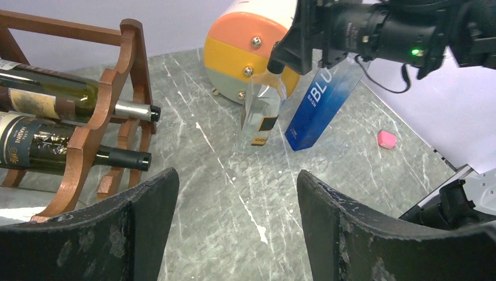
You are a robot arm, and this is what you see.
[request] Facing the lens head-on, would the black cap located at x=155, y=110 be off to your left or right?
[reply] Right.
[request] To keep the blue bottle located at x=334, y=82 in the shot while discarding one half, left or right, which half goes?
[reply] Left.
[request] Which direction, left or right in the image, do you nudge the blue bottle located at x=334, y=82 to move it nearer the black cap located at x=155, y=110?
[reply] Left.
